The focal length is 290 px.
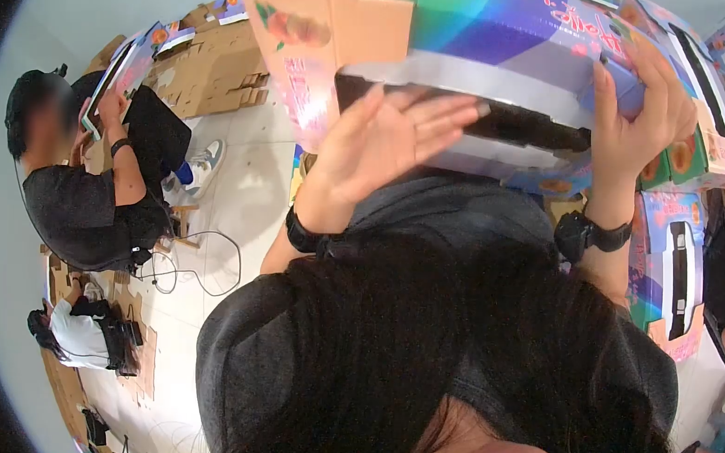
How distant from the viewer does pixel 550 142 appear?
249mm

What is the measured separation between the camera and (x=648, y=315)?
32.1 centimetres

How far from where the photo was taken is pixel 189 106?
1176 millimetres

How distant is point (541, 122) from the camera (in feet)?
0.757

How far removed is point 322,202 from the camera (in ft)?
0.900

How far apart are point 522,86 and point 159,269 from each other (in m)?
1.433

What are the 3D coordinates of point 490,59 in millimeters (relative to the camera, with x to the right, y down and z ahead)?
(92, -125, 169)

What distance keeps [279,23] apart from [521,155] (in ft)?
0.915

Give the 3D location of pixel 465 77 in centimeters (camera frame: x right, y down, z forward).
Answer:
(8.0, -12.0, 19.7)

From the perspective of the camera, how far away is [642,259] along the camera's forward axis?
35.5cm

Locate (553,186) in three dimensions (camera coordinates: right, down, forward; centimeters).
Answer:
(24.9, -5.1, 31.1)

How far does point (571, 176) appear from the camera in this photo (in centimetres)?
28.3

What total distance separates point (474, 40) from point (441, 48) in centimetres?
2.6

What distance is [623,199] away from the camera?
0.191 meters

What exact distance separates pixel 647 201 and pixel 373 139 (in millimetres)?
553

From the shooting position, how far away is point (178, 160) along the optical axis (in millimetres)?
952

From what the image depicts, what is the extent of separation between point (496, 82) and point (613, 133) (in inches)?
4.28
